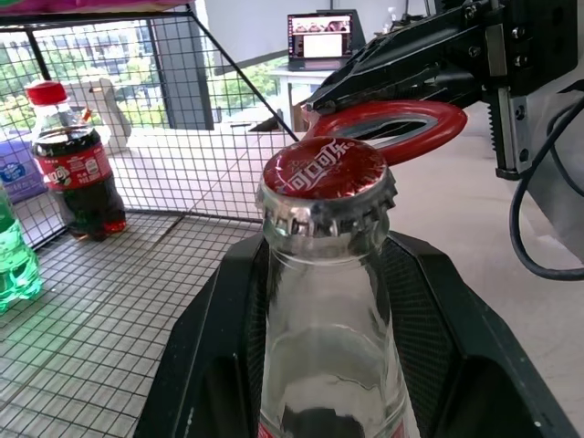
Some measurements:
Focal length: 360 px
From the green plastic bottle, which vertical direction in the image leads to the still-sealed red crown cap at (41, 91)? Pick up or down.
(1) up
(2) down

(1) up

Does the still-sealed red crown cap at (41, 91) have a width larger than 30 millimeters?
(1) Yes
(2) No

(2) No

